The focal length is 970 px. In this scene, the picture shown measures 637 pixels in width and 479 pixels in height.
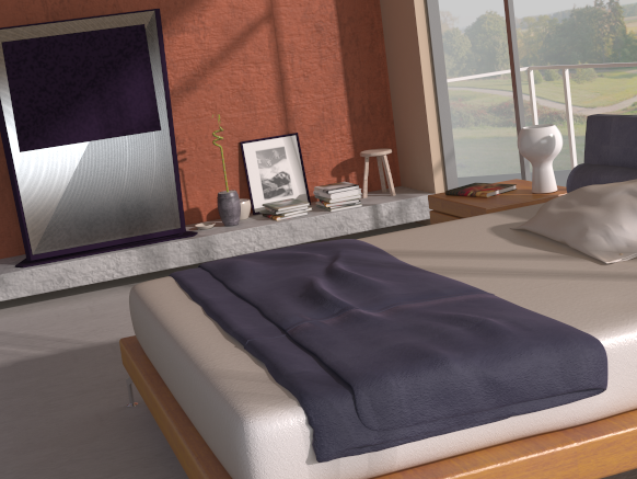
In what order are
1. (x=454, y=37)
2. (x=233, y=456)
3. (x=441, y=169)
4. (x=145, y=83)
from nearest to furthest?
(x=233, y=456) → (x=145, y=83) → (x=441, y=169) → (x=454, y=37)

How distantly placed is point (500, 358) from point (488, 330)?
0.15 meters

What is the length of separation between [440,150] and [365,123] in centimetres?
70

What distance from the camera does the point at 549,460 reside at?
109 inches

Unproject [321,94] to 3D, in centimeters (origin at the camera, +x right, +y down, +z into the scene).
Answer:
(2, -110, 739)

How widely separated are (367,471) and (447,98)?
4796mm

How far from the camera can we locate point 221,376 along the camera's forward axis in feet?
9.39

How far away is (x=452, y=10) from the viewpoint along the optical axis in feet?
77.1

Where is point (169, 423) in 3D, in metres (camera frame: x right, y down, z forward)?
(-0.51, 0.62, 3.30)

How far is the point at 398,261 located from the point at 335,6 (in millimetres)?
3855

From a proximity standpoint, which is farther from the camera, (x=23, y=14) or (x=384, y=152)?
(x=384, y=152)

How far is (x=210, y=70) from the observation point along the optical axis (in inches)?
278

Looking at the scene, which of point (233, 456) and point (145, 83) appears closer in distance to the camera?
point (233, 456)

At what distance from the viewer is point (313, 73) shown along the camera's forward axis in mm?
7350

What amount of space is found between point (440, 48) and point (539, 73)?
55.7 feet

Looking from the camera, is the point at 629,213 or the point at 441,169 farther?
the point at 441,169

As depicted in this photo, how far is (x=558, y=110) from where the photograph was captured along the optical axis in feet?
76.4

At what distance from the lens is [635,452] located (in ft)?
9.43

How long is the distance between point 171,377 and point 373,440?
96 cm

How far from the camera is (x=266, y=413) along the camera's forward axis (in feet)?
8.44

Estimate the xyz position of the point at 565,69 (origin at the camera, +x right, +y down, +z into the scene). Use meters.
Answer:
(1.73, -1.19, 6.92)

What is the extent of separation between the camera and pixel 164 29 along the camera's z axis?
690 cm

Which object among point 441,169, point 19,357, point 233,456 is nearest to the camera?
point 233,456
